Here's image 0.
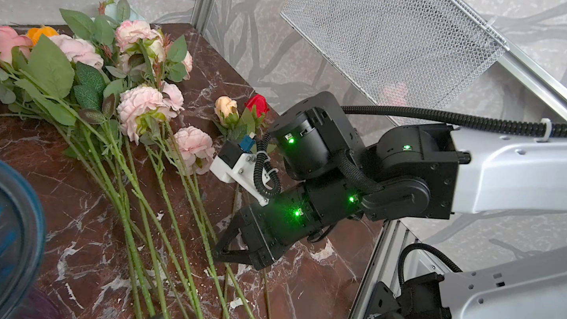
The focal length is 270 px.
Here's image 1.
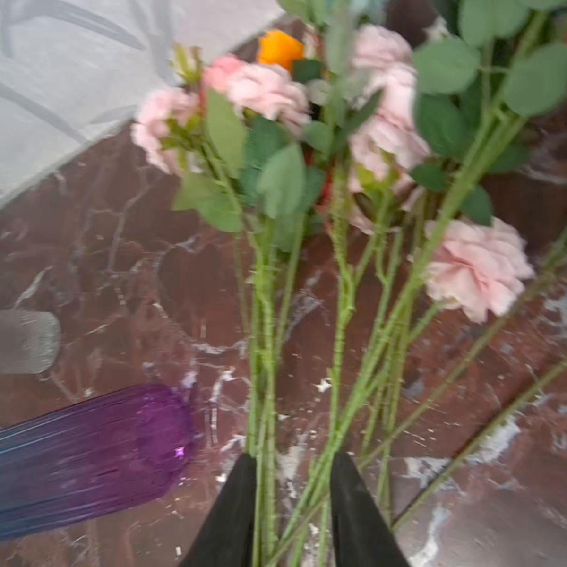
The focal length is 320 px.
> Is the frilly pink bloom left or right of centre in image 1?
Right.
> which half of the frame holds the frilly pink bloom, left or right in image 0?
Left.
